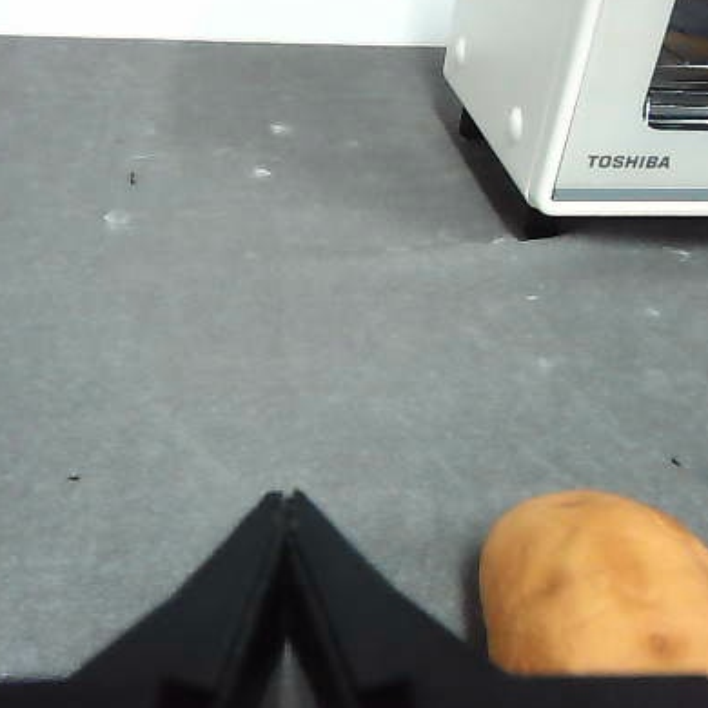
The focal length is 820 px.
[INFO] wrist-cam vertical offset from the gripper axis to the oven at 636,82: Up: 5.5 cm
[INFO] the potato at 616,587 separation from fingertips: 9.9 cm
[INFO] lateral correction for the oven at 636,82: Right
